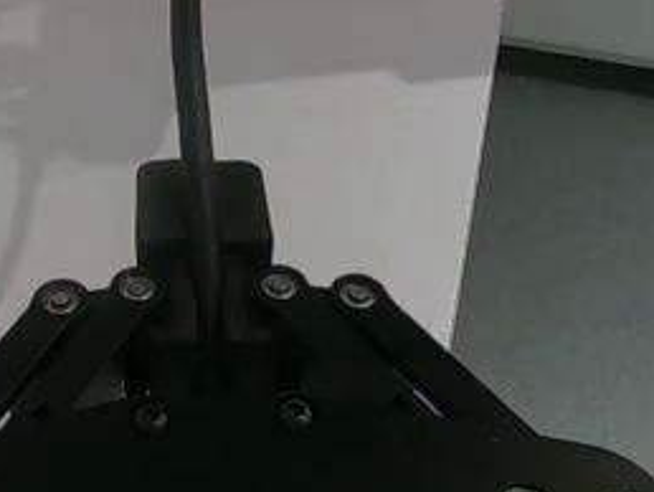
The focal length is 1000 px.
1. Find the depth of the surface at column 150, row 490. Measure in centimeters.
Approximately 10.8cm.
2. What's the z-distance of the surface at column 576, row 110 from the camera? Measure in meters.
Looks like 1.358m.
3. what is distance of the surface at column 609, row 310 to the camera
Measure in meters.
Maybe 1.221m.
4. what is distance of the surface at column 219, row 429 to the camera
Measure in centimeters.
I'd estimate 11.5cm.
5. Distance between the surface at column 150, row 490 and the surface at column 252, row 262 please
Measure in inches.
Somewhere around 2.2in.
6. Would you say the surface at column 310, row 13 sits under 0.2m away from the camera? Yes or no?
no
